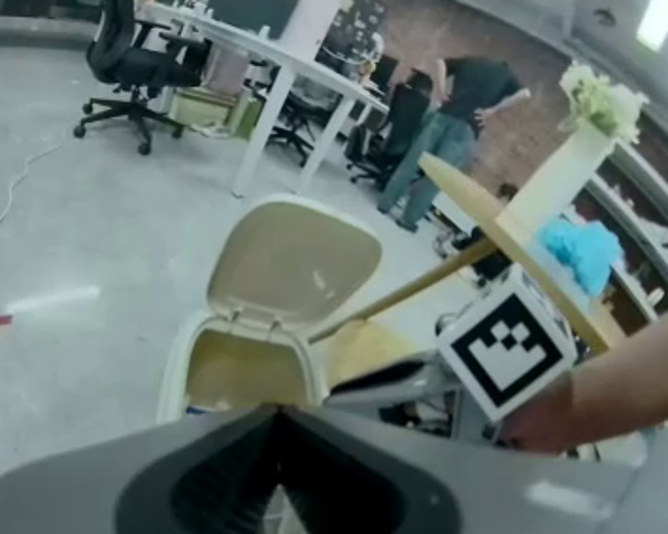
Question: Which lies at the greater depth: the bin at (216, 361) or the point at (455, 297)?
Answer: point at (455, 297)

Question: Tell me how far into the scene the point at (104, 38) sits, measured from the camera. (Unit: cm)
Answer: 82.7

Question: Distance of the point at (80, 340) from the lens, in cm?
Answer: 53.2

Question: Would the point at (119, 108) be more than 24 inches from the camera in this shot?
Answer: yes

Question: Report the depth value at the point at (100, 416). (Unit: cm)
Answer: 46.2

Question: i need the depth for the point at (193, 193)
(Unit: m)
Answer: 1.232

